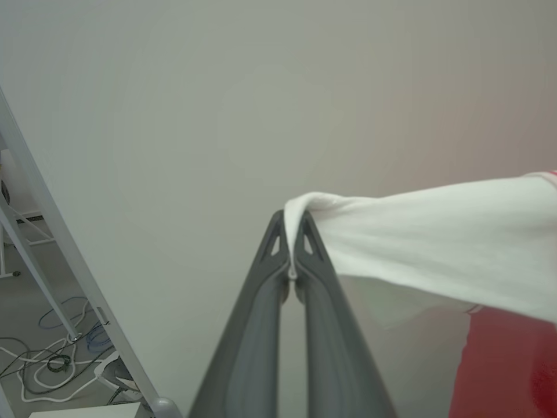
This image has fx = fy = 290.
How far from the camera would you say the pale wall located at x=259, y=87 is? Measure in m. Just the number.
0.278
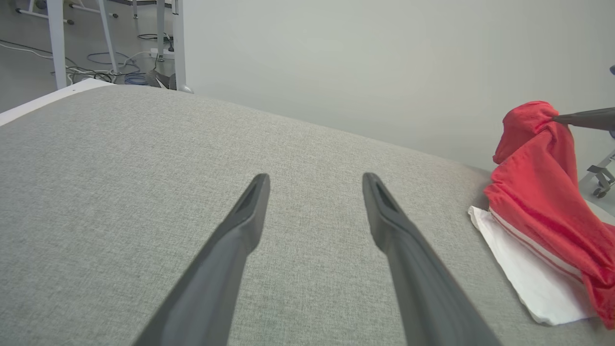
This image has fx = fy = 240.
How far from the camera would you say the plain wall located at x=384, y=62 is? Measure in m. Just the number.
0.547
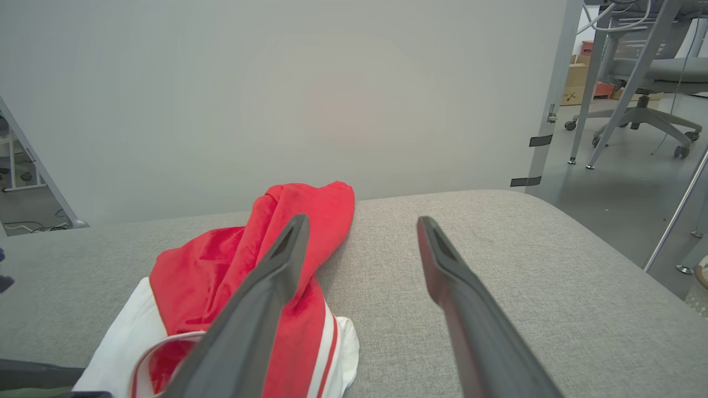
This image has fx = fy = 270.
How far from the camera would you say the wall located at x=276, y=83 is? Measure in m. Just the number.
0.533
